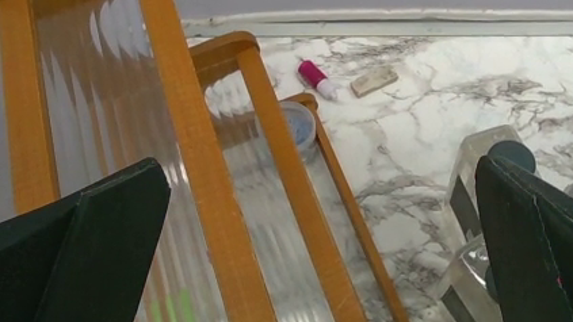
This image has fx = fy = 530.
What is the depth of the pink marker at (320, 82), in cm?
63.2
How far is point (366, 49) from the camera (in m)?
0.659
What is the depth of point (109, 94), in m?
0.316
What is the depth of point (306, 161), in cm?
58.0
